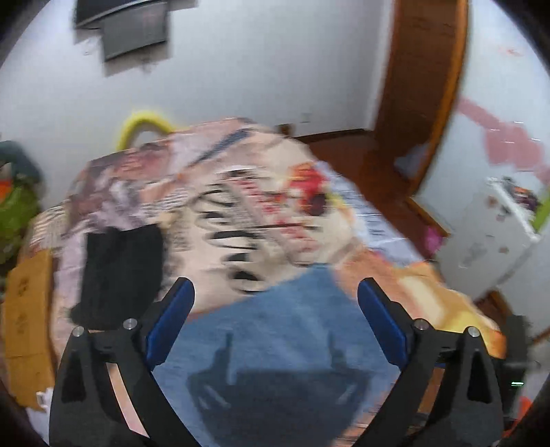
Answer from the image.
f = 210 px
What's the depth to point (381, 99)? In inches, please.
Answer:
67.3 inches
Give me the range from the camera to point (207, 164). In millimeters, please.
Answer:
537 millimeters
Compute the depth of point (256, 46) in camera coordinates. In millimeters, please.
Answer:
1037 millimeters
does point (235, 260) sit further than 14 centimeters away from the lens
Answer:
yes
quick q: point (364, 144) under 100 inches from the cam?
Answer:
yes
